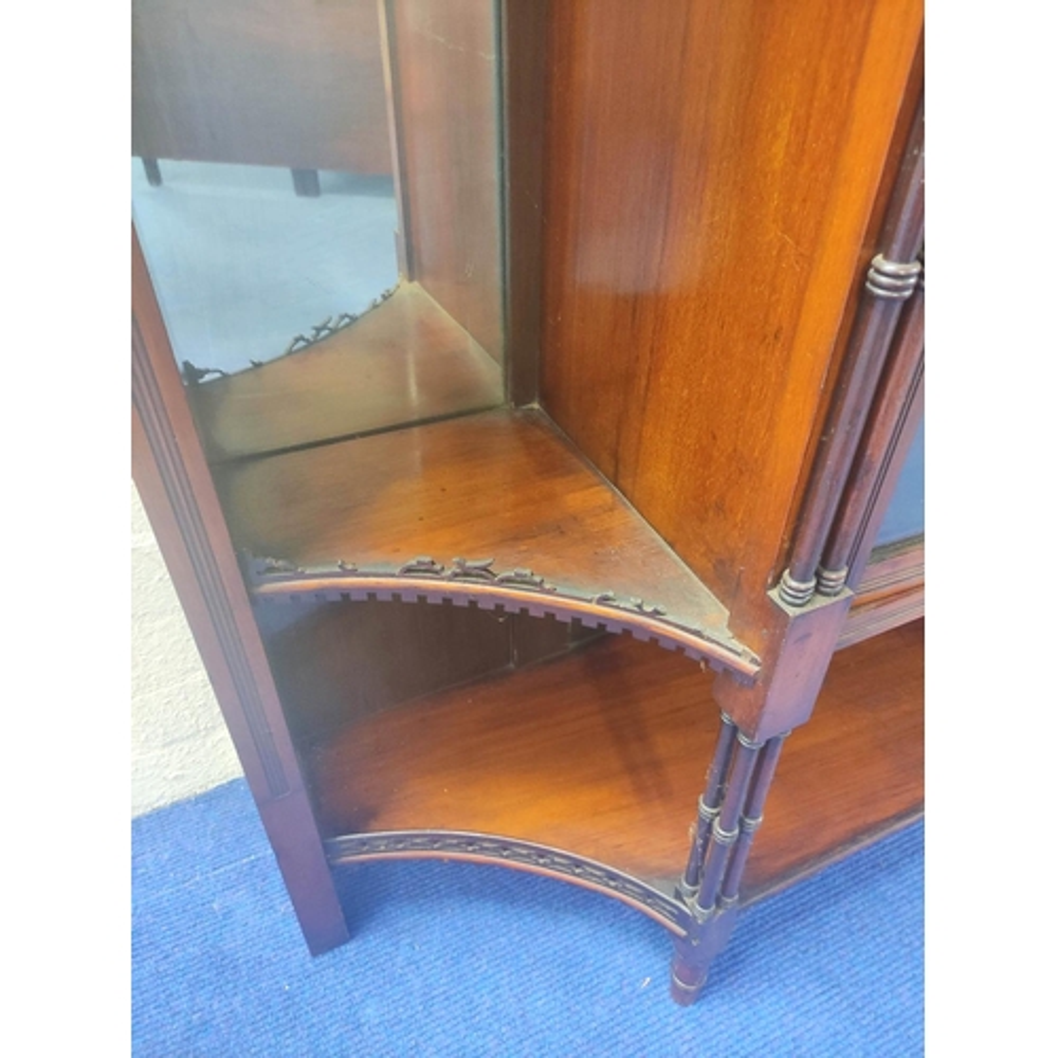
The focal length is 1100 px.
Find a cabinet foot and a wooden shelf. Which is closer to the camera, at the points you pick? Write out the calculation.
Cabinet foot: pixel (720, 851), depth ≈ 83.3 cm
Wooden shelf: pixel (631, 762), depth ≈ 101.0 cm
Comparison: 83.3 < 101.0
Answer: cabinet foot
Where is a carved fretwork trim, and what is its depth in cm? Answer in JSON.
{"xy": [498, 597], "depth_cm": 71.8}
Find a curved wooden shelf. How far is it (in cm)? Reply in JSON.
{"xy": [470, 534], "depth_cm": 74.6}
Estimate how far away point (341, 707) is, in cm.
103.7
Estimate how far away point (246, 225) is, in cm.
76.9
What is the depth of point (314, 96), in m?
0.77
